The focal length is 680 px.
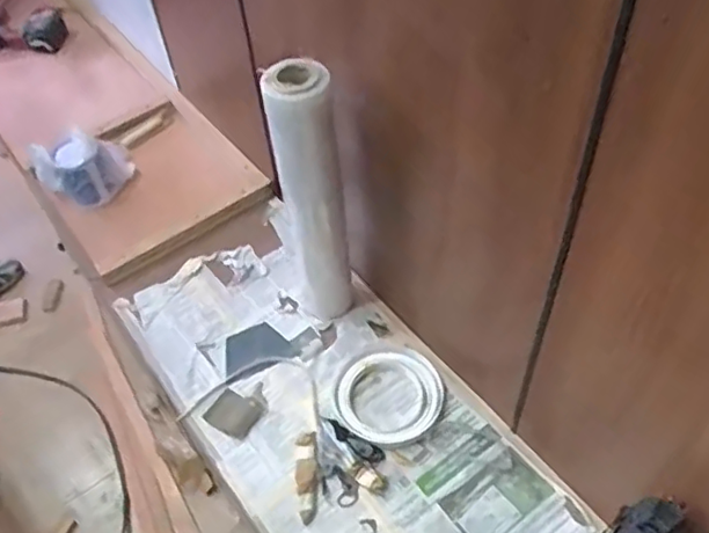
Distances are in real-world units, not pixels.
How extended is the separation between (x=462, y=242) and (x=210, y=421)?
568mm

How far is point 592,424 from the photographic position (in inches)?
35.15

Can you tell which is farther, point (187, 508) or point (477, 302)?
point (187, 508)

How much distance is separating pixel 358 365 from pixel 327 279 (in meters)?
0.17

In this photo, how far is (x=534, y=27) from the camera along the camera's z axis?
2.484ft

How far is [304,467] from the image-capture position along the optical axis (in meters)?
1.14

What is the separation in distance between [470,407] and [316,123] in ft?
1.79

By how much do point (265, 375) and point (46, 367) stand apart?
112.4 cm

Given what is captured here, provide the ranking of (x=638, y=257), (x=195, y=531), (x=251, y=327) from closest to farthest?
(x=638, y=257) → (x=251, y=327) → (x=195, y=531)

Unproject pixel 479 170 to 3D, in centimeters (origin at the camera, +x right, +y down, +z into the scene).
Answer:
(16.2, -12.5, 89.0)

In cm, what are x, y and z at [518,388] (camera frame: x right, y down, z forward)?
(25.4, 18.9, 105.8)

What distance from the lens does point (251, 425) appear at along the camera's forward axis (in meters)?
1.20

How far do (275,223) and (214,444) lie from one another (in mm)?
510

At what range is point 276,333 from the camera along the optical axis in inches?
53.07

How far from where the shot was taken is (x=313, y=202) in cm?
115.4

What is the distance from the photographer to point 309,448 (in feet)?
3.80

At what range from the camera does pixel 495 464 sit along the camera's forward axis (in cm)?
111.2

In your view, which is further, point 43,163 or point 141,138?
point 141,138

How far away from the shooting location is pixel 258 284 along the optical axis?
1.44m

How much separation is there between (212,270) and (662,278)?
1.01 meters

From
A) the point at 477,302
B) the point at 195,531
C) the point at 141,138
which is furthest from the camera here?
the point at 141,138

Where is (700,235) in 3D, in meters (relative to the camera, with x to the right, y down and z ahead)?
(0.316, -0.028, 0.625)

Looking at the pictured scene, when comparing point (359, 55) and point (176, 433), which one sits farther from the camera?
point (176, 433)
